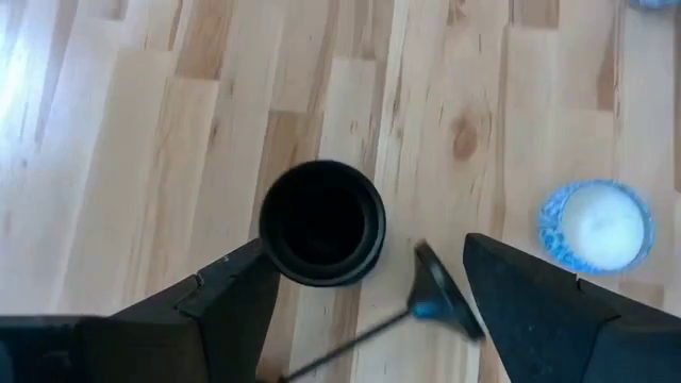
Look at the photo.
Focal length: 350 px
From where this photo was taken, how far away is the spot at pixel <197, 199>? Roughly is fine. 26cm
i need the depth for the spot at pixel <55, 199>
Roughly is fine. 27cm
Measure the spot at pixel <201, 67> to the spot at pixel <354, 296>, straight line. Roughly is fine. 22cm
